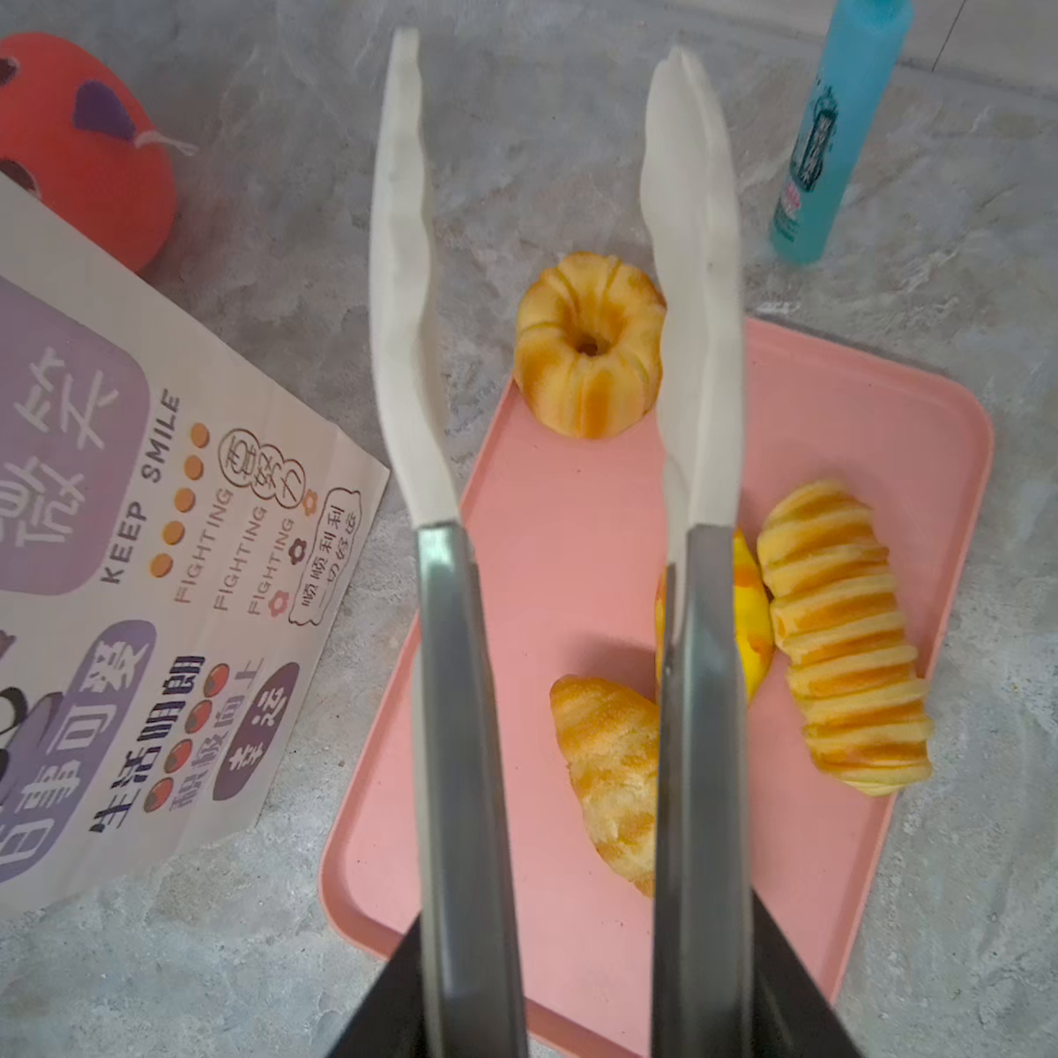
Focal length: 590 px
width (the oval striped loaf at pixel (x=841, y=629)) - 0.06 meters
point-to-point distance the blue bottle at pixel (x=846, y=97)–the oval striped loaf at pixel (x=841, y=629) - 0.22 meters
